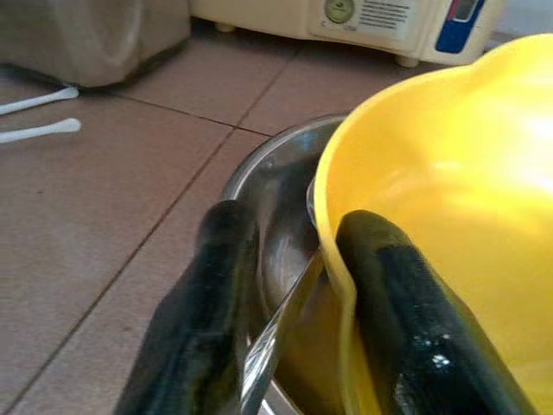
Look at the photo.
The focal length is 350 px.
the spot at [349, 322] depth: 0.072 m
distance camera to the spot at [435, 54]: 0.241 m
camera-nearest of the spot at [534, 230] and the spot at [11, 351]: the spot at [11, 351]
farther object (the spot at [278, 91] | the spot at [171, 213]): the spot at [278, 91]
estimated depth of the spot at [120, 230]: 0.158 m
